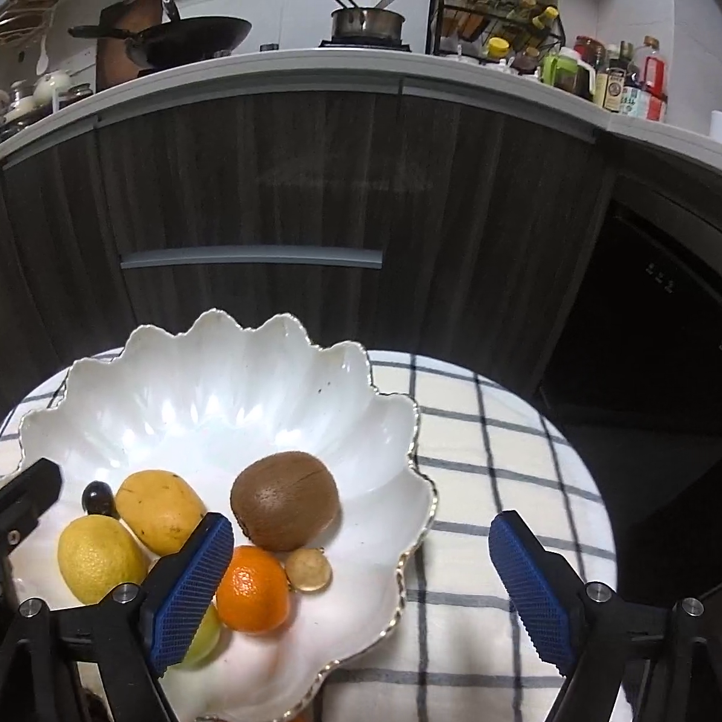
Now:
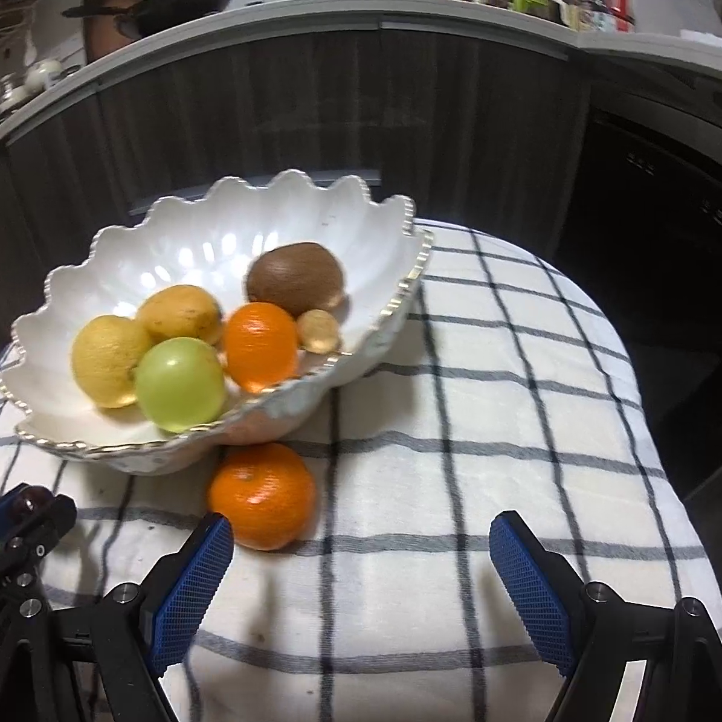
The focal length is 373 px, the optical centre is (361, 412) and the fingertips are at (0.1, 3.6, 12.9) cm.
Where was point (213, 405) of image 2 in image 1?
[207, 650]
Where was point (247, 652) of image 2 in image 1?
out of view
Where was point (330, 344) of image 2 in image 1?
[322, 582]
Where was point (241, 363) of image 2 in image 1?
[234, 619]
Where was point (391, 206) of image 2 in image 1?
[398, 404]
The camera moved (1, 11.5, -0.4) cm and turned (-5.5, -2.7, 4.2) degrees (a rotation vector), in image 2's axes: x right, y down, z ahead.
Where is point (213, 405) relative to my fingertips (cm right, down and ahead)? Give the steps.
Match in image 1: (207, 650)
Lens distortion: too large to triangulate
Estimated depth ≈ 17.1 cm
Right of the camera ≈ -7.2 cm
Down from the camera ≈ -0.4 cm
From the fingertips = (right, down, depth) - fingertips = (-7.2, -0.4, 17.1) - (0.1, 3.6, 12.9) = (-7.3, -4.0, 4.2) cm
Is that point where the fingertips would close? no
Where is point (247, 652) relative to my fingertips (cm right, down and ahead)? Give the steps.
Match in image 1: out of view, so can't triangulate
Estimated depth ≈ 12.6 cm
Right of the camera ≈ -4.7 cm
Down from the camera ≈ 9.9 cm
From the fingertips = (right, down, depth) - fingertips = (-4.7, 9.9, 12.6) - (0.1, 3.6, 12.9) = (-4.8, 6.3, -0.3) cm
Is that point where the fingertips would close? no
